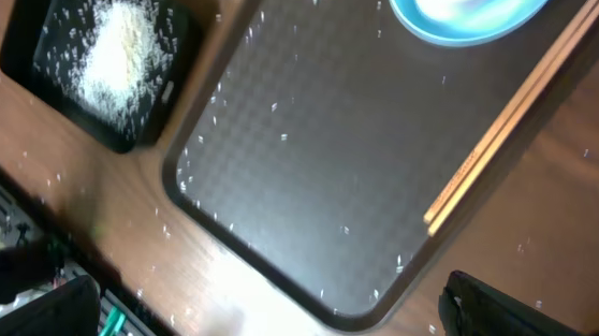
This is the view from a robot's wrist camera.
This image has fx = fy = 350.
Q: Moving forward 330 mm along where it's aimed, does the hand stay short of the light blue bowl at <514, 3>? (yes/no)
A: No.
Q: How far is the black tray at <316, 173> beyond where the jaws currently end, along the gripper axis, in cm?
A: 25.9 cm.
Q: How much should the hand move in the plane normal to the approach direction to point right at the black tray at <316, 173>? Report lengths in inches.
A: 2.1 in to the right; 2.9 in down.
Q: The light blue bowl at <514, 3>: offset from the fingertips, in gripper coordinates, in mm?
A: 192 mm to the right; 83 mm up; 227 mm forward.
